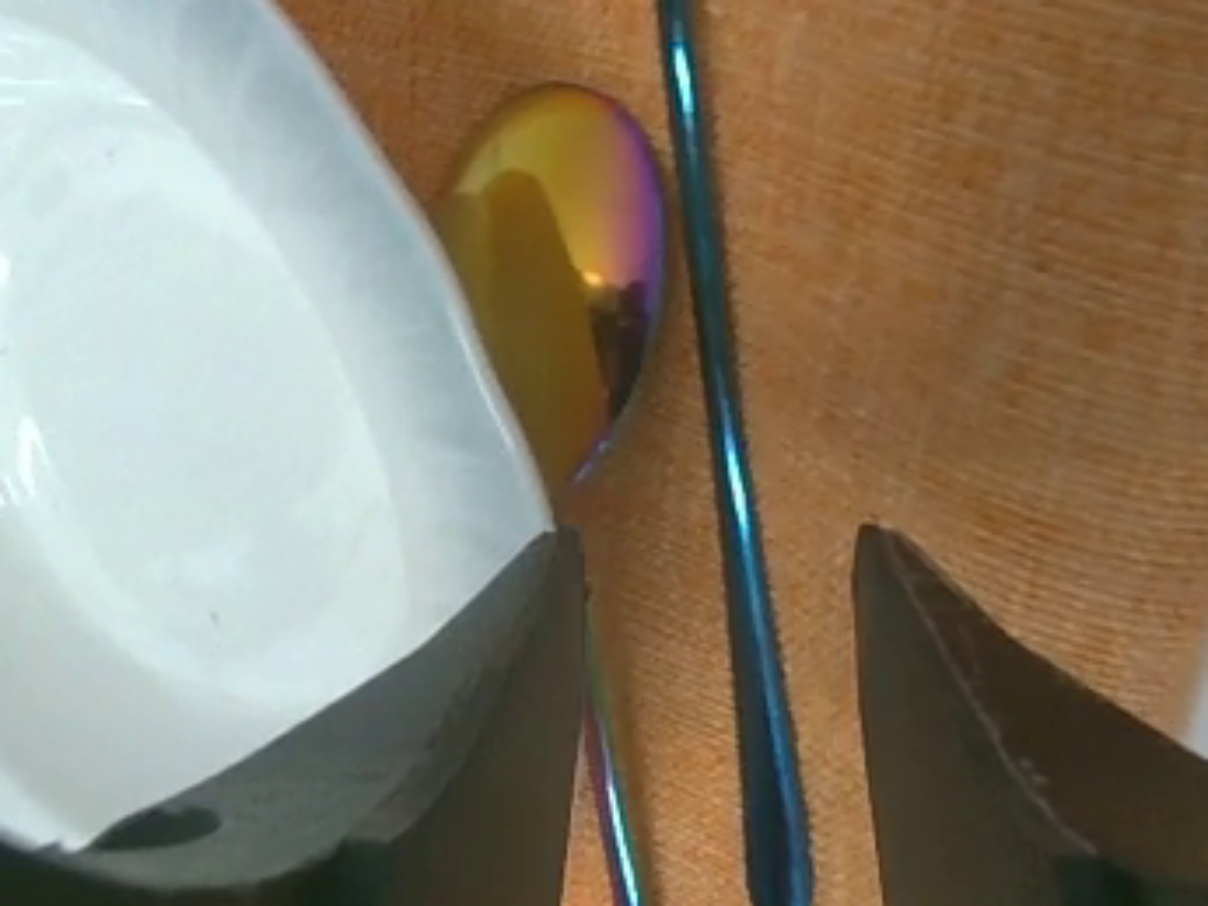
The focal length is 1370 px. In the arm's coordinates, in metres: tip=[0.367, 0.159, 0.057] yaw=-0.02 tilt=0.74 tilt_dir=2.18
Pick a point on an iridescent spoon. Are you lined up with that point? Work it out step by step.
Iridescent spoon: at (558, 264)
Spot straight below the gripper: (838, 471)
Offset right in the image ≈ -0.040 m
Offset up in the image ≈ 0.024 m
Image right, in the arm's axes = (cos(yaw), sin(yaw)) = (cos(-0.02), sin(-0.02)) = (1.000, -0.020)
Image up, in the arm's axes = (-sin(yaw), cos(yaw)) = (0.020, 1.000)
Move = offset right * image right + offset up * image up = -0.040 * (1.000, -0.020) + 0.024 * (0.020, 1.000) = (-0.040, 0.025) m
Goal = tip + move = (0.367, 0.159) + (-0.040, 0.025) = (0.327, 0.184) m
Length of the move = sqrt((-0.040)^2 + 0.025^2) = 0.047 m
Lined up (within 0.02 m)? 0.047 >= 0.02, so no
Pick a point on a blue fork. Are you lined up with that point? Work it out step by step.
Blue fork: at (719, 351)
Spot straight below the gripper: (838, 471)
Offset right in the image ≈ -0.016 m
Offset up in the image ≈ 0.015 m
Image right, in the arm's axes = (cos(yaw), sin(yaw)) = (cos(-0.02), sin(-0.02)) = (1.000, -0.020)
Image up, in the arm's axes = (-sin(yaw), cos(yaw)) = (0.020, 1.000)
Move = offset right * image right + offset up * image up = -0.016 * (1.000, -0.020) + 0.015 * (0.020, 1.000) = (-0.016, 0.015) m
Goal = tip + move = (0.367, 0.159) + (-0.016, 0.015) = (0.351, 0.174) m
Length of the move = sqrt((-0.016)^2 + 0.015^2) = 0.022 m
Lined up (within 0.02 m)? 0.022 >= 0.02, so no
